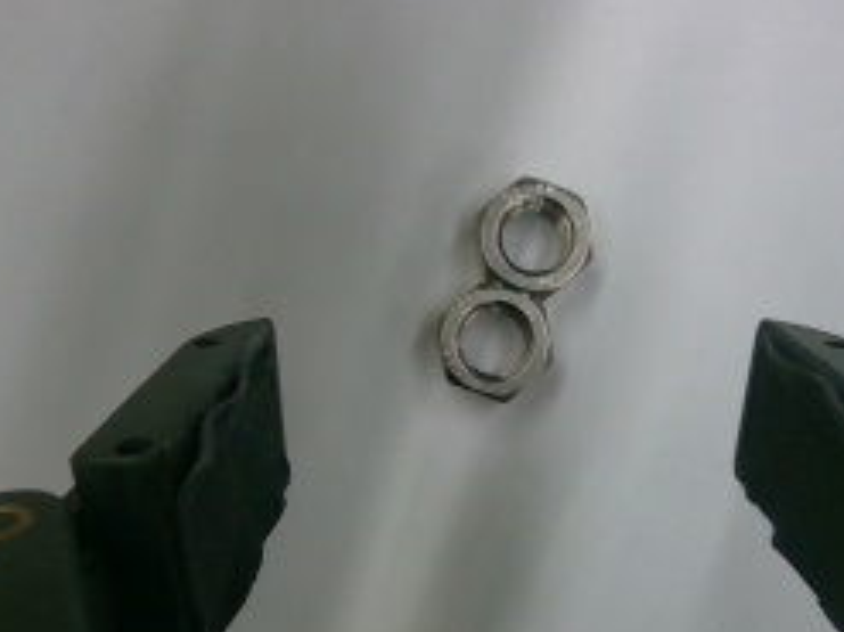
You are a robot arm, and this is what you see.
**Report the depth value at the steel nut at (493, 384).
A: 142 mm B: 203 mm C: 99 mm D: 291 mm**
A

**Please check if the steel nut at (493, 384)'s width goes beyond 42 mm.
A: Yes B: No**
B

